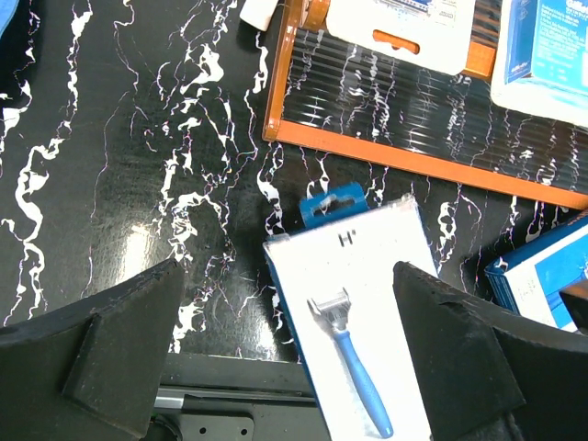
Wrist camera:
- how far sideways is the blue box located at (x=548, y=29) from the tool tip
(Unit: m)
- 0.173 m to the right
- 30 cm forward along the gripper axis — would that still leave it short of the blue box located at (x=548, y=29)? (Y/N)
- N
